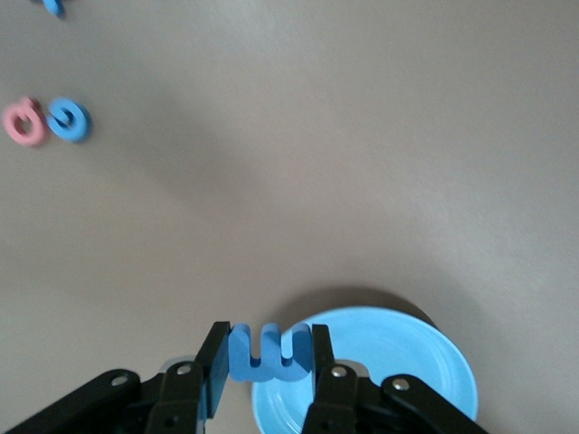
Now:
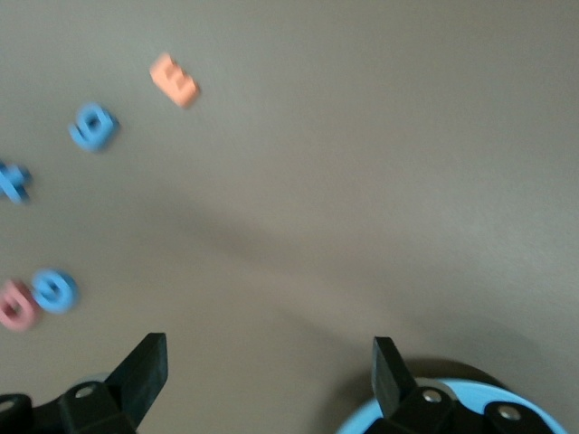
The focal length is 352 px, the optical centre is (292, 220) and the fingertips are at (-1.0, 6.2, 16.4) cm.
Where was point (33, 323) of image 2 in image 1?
[40, 142]
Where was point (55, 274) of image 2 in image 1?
[74, 105]
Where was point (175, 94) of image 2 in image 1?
out of view
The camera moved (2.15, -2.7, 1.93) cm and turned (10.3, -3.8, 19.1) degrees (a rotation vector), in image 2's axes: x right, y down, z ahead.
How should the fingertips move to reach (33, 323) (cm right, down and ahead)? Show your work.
In image 1: (40, 142)
Lens distortion: small
With the camera's turn undone = (40, 142) rotated by (-10.3, 3.8, -19.1) degrees = (73, 286)
Parallax in x = 73 − 33 = 40 px
Pixels from centre = 73 − 292 = -219 px
Depth = (focal length × move right − pixels from centre × move ahead) / parallax = (352 × 2.15 − (-219) × 1.93) / 40 = (756.8 − (-422.67)) / 40 = 1179.47 / 40 = 29.5 cm
Right of the camera ≈ -21.9 cm
Down from the camera ≈ 8.7 cm
From the fingertips = (right, down, depth) − fingertips = (-21.9, 8.7, 29.5) − (-1.0, 6.2, 16.4) = (-20.9, 2.5, 13.1) cm
Would closing now pinch that exact spot? no
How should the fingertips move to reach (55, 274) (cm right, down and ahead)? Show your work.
In image 1: (74, 105)
Lens distortion: small
With the camera's turn undone = (74, 105) rotated by (-10.3, 3.8, -19.1) degrees = (96, 242)
Parallax in x = 96 − 55 = 41 px
Pixels from centre = 96 − 292 = -196 px
Depth = (focal length × move right − pixels from centre × move ahead) / parallax = (352 × 2.15 − (-196) × 1.93) / 41 = (756.8 − (-378.28)) / 41 = 1135.08 / 41 = 27.7 cm
Right of the camera ≈ -18.8 cm
Down from the camera ≈ 4.3 cm
From the fingertips = (right, down, depth) − fingertips = (-18.8, 4.3, 27.7) − (-1.0, 6.2, 16.4) = (-17.8, -1.9, 11.3) cm
Would closing now pinch that exact spot? no
